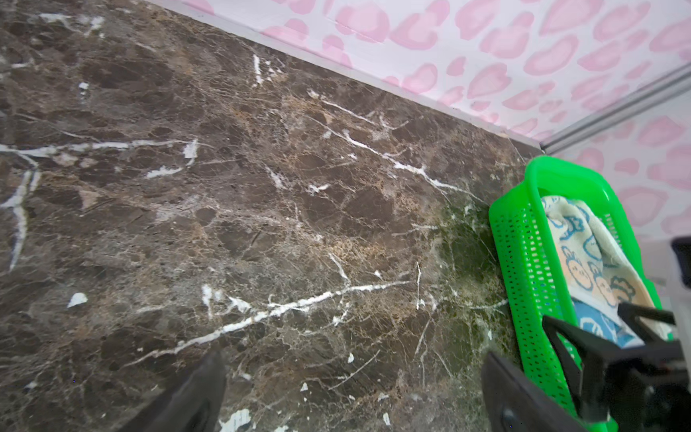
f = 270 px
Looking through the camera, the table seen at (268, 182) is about 11.5 in away.
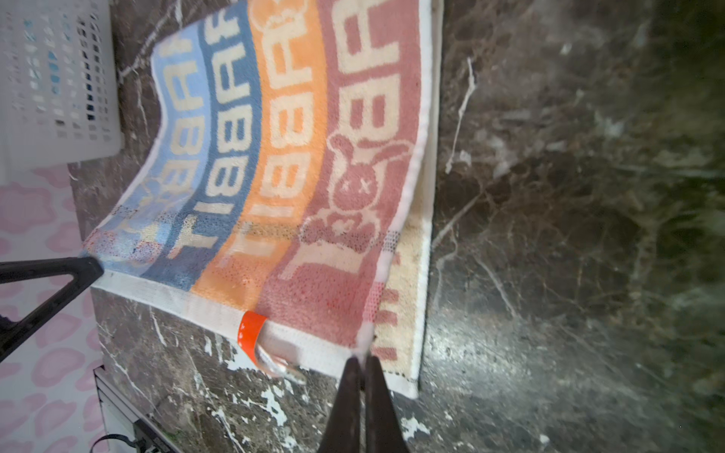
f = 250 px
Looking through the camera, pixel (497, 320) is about 5.7 in away.
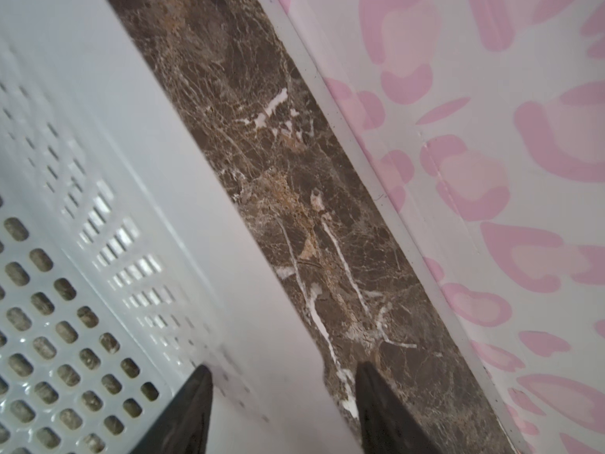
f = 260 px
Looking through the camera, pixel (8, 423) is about 4.0 in away.
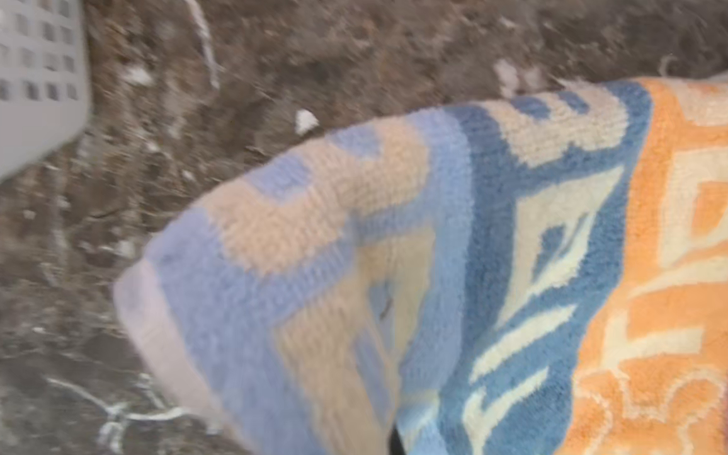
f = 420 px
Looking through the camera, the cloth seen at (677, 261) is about 5.2 in away.
